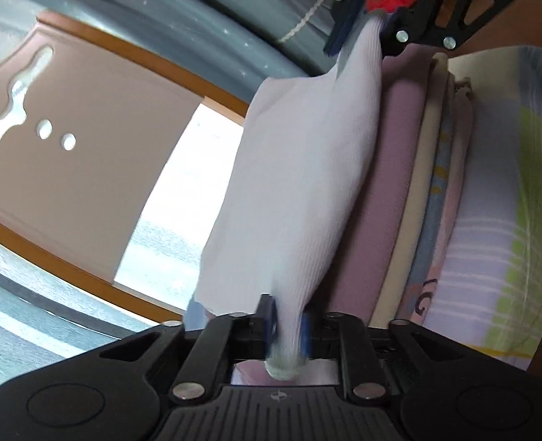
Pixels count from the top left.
(1) Where along the depth axis is the spot at pixel (111, 362), counting from the camera?
Solution: 2.6 in
(2) Please determine whether the spot at pixel (52, 287) is closer to the camera than the spot at pixel (522, 126). (yes/no)
Solution: no
(3) Say the depth of the spot at pixel (192, 176).
Solution: 18.6 in
(4) Give me the depth of the spot at pixel (42, 191).
Solution: 11.8 in
(5) Quick one: depth of the spot at pixel (139, 23)?
Solution: 28.4 in
(6) what is distance of the spot at pixel (52, 245) to the camera
Solution: 11.9 in
(7) I'm wondering how far the spot at pixel (192, 176) is from the spot at pixel (522, 126).
Solution: 17.3 in
